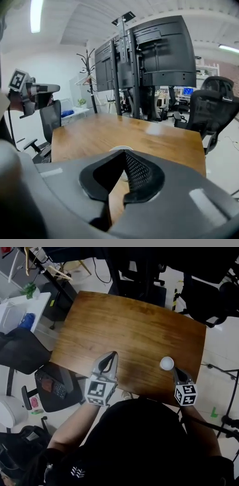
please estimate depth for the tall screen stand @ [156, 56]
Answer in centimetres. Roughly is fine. 39 centimeters.
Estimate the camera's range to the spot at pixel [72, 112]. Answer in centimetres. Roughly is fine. 95 centimeters.
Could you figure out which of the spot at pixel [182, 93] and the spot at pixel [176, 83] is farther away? The spot at pixel [182, 93].
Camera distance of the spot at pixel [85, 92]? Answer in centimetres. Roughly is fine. 145 centimeters.
